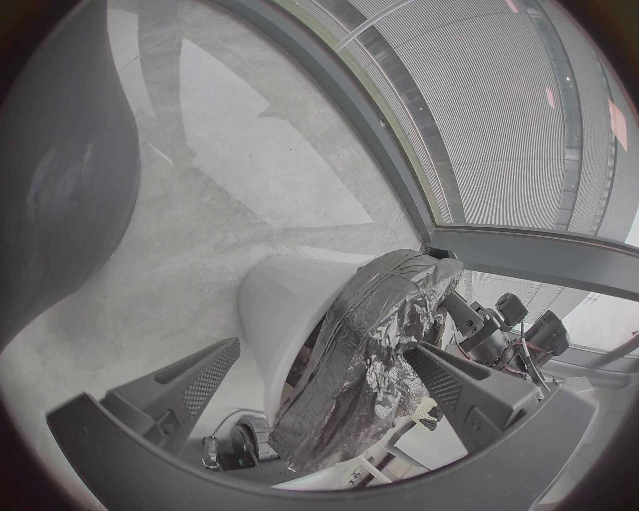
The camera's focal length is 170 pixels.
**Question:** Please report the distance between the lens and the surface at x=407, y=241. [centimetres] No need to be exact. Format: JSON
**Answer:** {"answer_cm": 63}

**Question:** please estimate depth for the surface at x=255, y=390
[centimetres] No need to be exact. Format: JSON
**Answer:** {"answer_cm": 34}

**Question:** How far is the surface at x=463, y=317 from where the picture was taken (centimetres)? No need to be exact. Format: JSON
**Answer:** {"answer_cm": 14}

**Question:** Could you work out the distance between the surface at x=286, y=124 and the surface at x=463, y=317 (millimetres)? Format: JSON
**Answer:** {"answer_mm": 438}

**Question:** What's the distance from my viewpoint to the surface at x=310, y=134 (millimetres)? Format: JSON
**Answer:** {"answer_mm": 341}

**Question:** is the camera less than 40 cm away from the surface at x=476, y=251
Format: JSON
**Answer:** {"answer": false}

